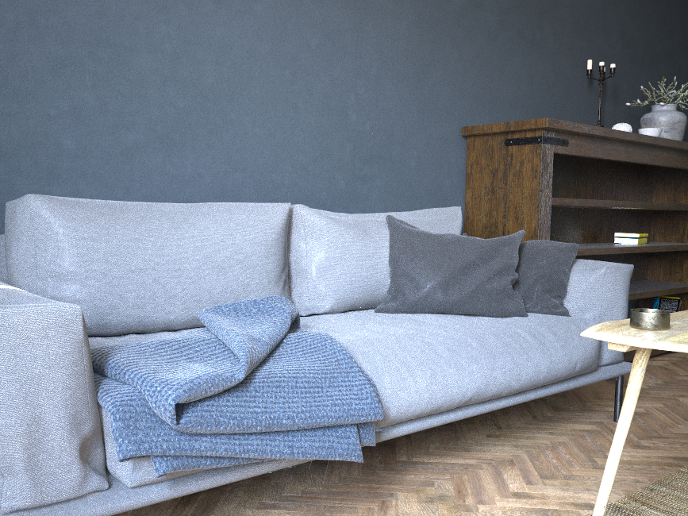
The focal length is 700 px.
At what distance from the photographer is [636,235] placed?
395 cm

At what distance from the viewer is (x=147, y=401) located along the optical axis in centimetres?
133

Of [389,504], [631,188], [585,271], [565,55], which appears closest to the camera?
[389,504]

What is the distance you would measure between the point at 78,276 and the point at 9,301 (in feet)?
1.69

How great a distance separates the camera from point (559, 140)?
10.2 feet

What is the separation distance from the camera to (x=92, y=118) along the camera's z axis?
2162 mm

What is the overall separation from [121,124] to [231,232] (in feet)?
1.73

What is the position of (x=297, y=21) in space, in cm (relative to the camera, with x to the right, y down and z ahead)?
(-18, -89, 266)

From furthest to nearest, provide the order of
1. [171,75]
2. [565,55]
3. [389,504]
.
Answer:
[565,55], [171,75], [389,504]

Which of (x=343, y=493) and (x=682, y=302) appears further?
(x=682, y=302)

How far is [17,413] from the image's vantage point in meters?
1.19

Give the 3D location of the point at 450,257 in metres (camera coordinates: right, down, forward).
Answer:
(0.36, 0.00, 2.40)

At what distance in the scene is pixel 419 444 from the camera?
7.63 ft

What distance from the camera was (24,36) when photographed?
6.63 ft

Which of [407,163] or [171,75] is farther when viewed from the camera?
[407,163]

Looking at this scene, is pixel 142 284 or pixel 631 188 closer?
pixel 142 284

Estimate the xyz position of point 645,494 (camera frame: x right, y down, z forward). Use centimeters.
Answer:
(83, 65, 195)

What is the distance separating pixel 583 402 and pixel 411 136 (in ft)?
4.39

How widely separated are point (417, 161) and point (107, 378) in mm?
2016

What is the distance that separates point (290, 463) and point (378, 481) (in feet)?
1.74

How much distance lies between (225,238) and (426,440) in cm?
97

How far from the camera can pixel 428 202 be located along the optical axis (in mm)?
3204

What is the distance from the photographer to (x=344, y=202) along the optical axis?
2.87 metres
